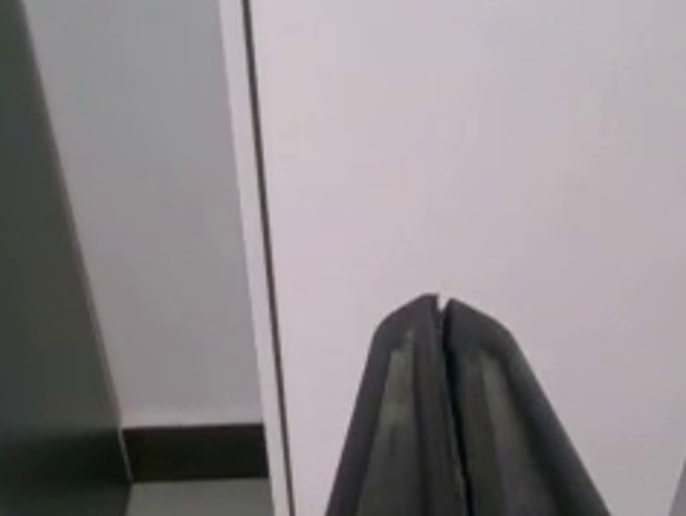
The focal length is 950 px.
[request] How far away from the viewer does point column 612, row 186 sit?
[reply] approximately 0.445 meters
[request] What depth would a depth sensor at the camera report for point column 371, row 117?
[reply] approximately 0.425 meters
[request] depth of point column 128, row 320 relative to point column 299, row 473, how much more
[reply] approximately 0.269 meters
[request] Need the farther of point column 15, row 100 and point column 620, row 123 from the camera.
[reply] point column 15, row 100
[request] Find the depth of point column 487, row 204.
[reply] approximately 0.451 meters
[request] Using depth, how far is point column 371, row 117 from point column 612, row 186?
[reply] approximately 0.116 meters
[request] Estimate the true distance between point column 128, row 320 and point column 299, row 473.
[reply] approximately 0.319 meters
